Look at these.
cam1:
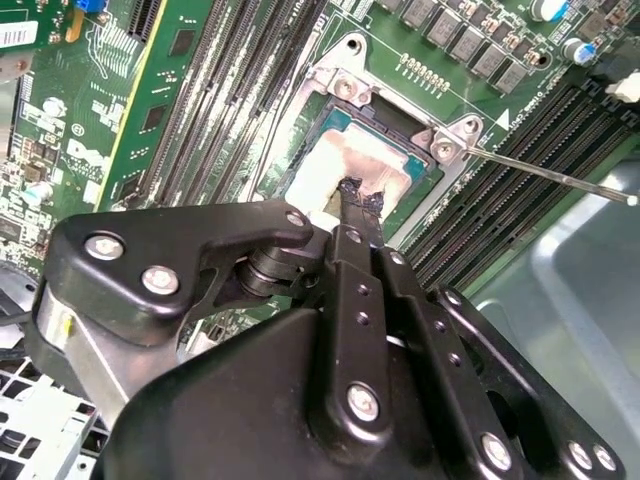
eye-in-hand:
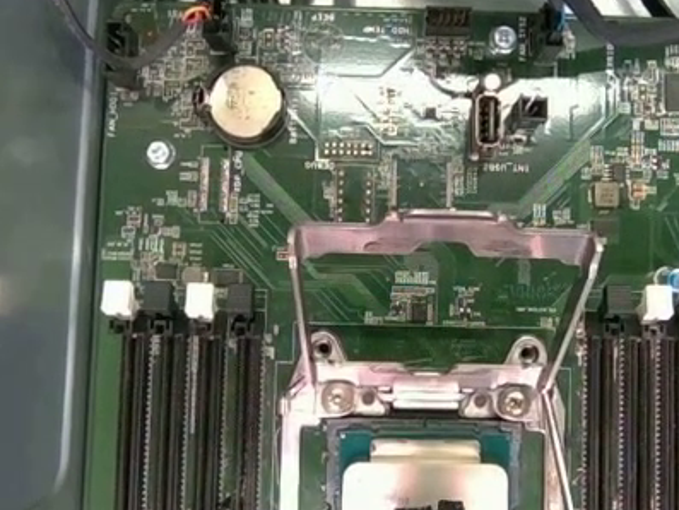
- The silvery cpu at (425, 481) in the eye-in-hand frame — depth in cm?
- The silvery cpu at (425, 481) in the eye-in-hand frame lies at roughly 17.2cm from the camera.
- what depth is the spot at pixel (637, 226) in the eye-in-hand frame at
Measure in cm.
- Relative to the camera, the spot at pixel (637, 226) in the eye-in-hand frame sits at a depth of 18.3cm.
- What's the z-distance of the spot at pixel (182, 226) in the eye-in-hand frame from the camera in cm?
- Seen from the camera, the spot at pixel (182, 226) in the eye-in-hand frame lies at a depth of 19.0cm.
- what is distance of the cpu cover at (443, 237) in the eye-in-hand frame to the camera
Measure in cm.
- The distance from the camera to the cpu cover at (443, 237) in the eye-in-hand frame is 17.9cm.
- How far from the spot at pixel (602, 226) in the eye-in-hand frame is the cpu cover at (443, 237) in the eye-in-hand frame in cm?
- The actual distance between the cpu cover at (443, 237) in the eye-in-hand frame and the spot at pixel (602, 226) in the eye-in-hand frame is close to 4.5cm.
